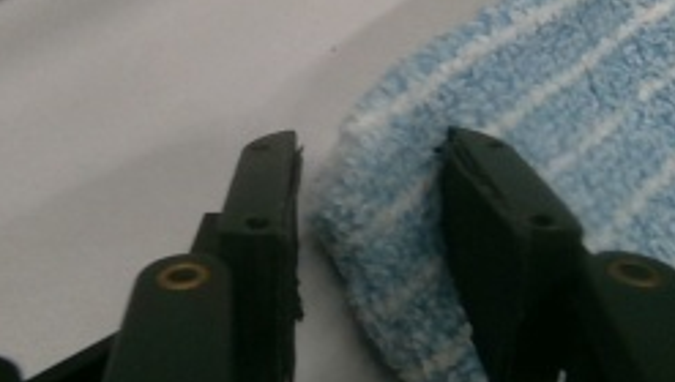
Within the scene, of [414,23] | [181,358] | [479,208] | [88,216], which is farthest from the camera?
[414,23]

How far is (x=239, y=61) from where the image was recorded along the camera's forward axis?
4.93 inches

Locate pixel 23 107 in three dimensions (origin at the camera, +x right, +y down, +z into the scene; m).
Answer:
(-0.061, -0.016, 0.111)

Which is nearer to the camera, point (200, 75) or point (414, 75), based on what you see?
point (414, 75)

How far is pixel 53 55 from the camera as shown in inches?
4.57

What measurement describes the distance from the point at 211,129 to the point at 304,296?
3.8 centimetres

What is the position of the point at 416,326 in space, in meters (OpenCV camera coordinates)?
(0.011, 0.019, 0.088)

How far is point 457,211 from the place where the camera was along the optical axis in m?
0.09

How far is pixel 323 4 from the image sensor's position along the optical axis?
135 millimetres

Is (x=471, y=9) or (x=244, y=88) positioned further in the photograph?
(x=471, y=9)

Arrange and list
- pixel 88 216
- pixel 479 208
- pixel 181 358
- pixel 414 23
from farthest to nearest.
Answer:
pixel 414 23, pixel 88 216, pixel 479 208, pixel 181 358

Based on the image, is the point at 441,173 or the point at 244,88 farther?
the point at 244,88

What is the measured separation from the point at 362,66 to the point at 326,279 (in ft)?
0.16

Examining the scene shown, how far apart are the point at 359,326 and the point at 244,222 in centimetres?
4.9

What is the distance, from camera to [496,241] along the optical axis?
0.07m

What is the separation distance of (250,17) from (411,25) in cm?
3.8

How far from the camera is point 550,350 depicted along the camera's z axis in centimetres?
7.3

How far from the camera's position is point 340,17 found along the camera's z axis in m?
0.14

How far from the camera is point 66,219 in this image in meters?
0.11

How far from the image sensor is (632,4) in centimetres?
10.9

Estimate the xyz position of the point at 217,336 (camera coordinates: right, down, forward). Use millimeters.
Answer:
(-12, 14, 59)

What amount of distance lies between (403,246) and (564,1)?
52 mm

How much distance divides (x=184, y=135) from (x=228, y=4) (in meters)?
0.03
